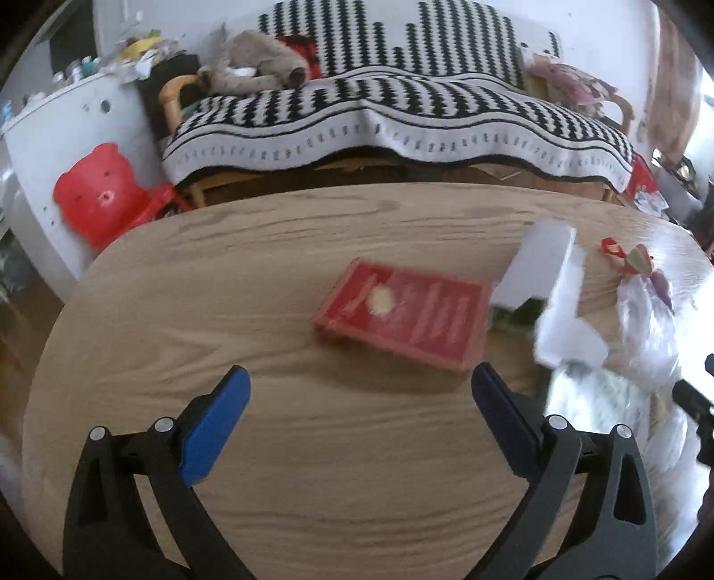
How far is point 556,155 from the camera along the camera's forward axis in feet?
1.94

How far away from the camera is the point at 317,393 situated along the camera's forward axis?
14.6 centimetres

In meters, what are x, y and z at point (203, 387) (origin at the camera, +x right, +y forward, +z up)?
(-0.099, 0.148, -0.063)

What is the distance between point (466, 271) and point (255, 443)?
7.31 inches

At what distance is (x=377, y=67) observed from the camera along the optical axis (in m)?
0.82

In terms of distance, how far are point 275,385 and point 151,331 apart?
0.13 meters

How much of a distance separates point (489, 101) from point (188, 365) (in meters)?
0.85

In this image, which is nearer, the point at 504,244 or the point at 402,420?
the point at 402,420

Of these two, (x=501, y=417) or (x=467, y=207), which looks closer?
(x=501, y=417)

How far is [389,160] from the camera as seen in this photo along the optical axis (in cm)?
64.5

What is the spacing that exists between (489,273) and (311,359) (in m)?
0.14

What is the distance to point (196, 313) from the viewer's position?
0.614 feet

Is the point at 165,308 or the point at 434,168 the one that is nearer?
the point at 165,308

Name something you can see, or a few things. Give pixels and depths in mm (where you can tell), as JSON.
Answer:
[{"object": "torn white box", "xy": [542, 272], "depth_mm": 145}, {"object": "wooden table", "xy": [223, 277], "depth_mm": 210}, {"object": "printed leaflet", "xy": [598, 397]}, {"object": "clear plastic bag", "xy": [647, 330]}, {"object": "red bear-shaped stool", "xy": [96, 192]}, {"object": "flat red packet", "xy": [404, 315], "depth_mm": 150}]

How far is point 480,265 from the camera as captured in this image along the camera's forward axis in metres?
0.20

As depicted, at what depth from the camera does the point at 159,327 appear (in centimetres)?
18.0

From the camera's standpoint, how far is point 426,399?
0.14 meters

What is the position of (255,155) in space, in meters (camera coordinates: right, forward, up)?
(-0.276, 0.635, 0.358)
